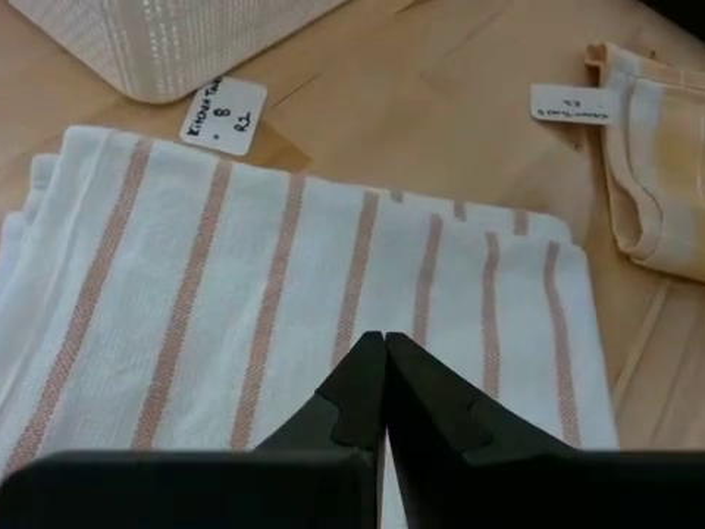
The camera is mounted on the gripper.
Q1. The white tag at 223,113 — depth in m?
A1. Approx. 0.248 m

Q2. Find how much deeper the point at 567,50 is than the point at 116,37 in this image. Give it in m.
A2. Approx. 0.151 m

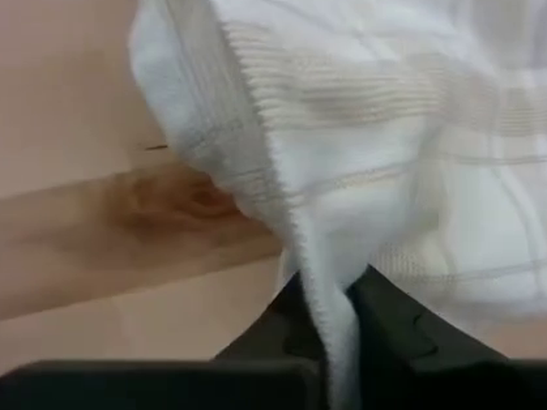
Q3. The towel at 324,280 — depth in m?
A3. Approx. 0.087 m

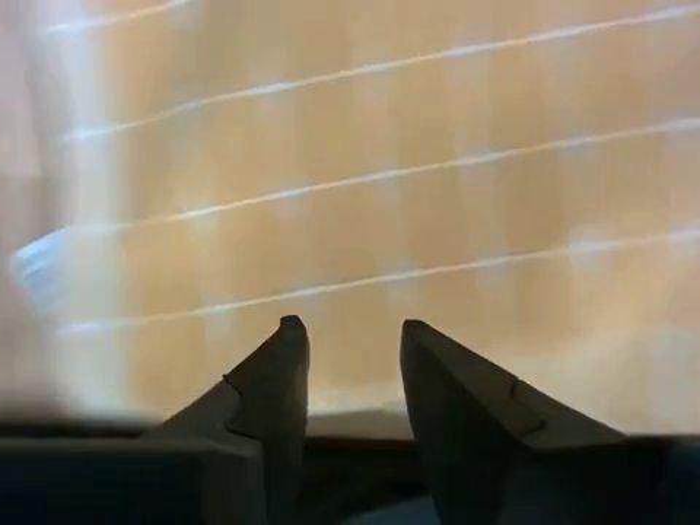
Q4. The towel at 445,190 — depth in m?
A4. Approx. 0.170 m

